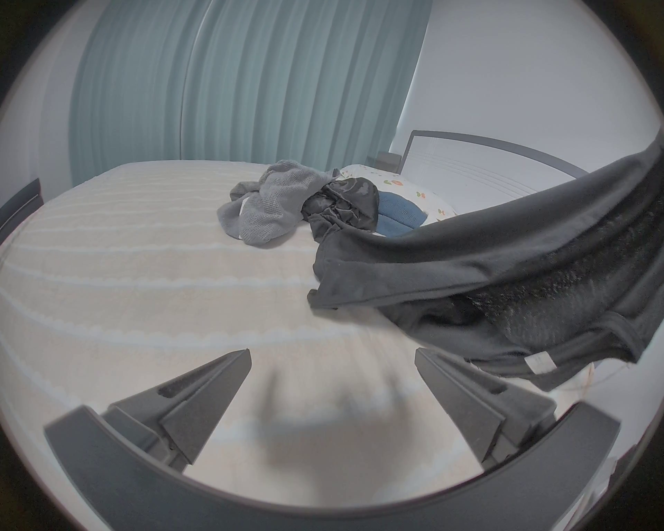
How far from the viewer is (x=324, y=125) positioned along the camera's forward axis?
1160 millimetres

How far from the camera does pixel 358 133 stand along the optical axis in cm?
127.6

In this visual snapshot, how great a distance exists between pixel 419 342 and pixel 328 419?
0.133m

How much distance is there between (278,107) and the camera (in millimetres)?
1010

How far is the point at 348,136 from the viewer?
1.269m

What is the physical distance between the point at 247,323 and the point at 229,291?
49 millimetres

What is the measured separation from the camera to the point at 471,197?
0.645m

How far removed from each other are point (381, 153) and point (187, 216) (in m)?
1.550

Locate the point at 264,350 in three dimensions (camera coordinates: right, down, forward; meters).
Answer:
(-0.059, 0.076, 0.145)

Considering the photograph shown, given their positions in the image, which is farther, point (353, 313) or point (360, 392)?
point (353, 313)

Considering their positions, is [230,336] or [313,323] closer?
[230,336]

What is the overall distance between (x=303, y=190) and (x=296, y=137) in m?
1.222

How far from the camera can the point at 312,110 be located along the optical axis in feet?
3.515

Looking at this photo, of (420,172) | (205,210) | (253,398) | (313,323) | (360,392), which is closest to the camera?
(253,398)

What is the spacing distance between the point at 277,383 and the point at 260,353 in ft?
0.101

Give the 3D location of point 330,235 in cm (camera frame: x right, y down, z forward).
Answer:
(0.0, -4.8, 29.2)

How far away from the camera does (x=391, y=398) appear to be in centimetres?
13.1

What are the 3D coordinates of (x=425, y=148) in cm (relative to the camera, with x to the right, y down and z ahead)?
(58.1, -71.6, 90.3)

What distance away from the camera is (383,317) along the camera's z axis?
208mm

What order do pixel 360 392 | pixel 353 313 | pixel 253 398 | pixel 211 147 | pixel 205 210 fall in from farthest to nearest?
pixel 211 147 > pixel 205 210 > pixel 353 313 > pixel 360 392 > pixel 253 398

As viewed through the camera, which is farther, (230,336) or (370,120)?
(370,120)

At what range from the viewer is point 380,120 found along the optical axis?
1.216 meters

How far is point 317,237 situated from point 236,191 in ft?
0.770
